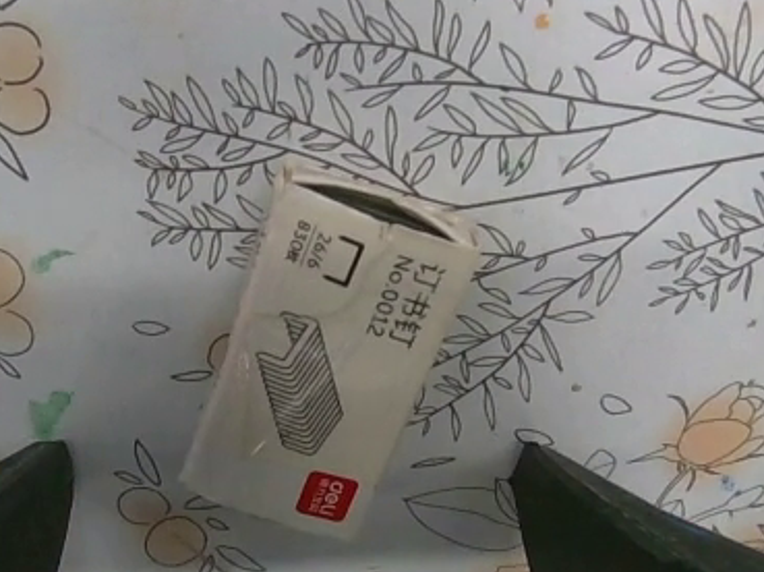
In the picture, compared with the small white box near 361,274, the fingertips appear lower.
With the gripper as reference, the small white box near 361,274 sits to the right.
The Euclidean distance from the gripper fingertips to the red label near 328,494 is 1.7 centimetres.
